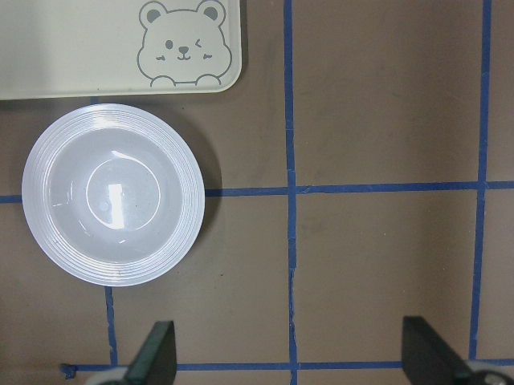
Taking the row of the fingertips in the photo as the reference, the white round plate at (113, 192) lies above it.
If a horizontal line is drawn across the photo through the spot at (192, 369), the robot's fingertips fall above it.
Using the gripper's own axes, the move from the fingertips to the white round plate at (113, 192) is 19.8 cm to the left, 2.8 cm up and 31.9 cm forward.
